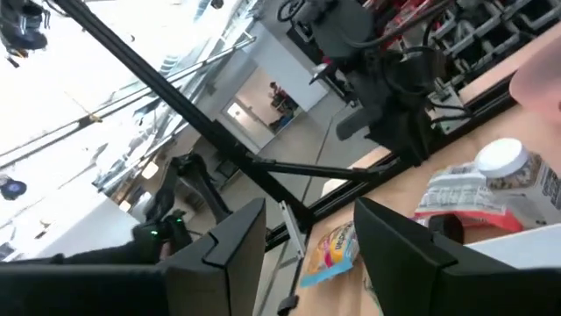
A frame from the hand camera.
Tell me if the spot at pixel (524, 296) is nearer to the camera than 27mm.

no

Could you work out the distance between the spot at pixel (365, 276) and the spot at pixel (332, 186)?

about 375mm

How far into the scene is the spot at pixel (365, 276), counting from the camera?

about 470mm

